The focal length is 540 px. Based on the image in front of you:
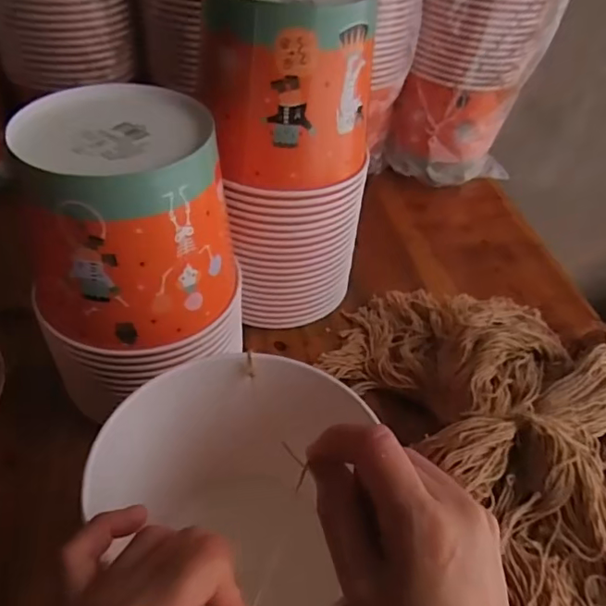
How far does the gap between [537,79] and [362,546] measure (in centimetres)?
88.8

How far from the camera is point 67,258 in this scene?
13.42 inches

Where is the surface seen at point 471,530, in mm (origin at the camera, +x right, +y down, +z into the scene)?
(68, 93, 222)

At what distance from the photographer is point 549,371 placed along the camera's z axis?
0.477m

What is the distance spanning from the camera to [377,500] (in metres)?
0.225

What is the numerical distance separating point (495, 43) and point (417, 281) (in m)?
0.303

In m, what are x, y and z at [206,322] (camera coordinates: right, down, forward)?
(-0.073, 0.015, 0.407)

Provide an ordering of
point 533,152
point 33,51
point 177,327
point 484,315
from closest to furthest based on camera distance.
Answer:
point 177,327
point 484,315
point 33,51
point 533,152

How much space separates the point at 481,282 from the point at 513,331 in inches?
7.31

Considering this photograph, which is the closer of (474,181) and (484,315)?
(484,315)

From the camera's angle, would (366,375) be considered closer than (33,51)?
Yes

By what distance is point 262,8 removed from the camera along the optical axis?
1.238ft

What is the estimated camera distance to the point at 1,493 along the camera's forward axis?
1.285ft

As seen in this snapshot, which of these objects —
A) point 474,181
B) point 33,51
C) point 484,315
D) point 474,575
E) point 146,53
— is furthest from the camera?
point 474,181

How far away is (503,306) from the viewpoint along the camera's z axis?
1.707ft

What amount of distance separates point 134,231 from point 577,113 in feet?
2.864

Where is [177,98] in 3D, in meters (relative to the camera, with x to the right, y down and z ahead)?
(-0.091, -0.147, 0.392)

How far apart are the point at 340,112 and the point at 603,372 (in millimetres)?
291

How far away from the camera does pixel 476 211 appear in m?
0.726

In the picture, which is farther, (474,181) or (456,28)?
(474,181)

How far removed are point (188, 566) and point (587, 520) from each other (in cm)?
27.6

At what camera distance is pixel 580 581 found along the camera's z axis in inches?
13.59

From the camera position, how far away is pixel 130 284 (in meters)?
0.353
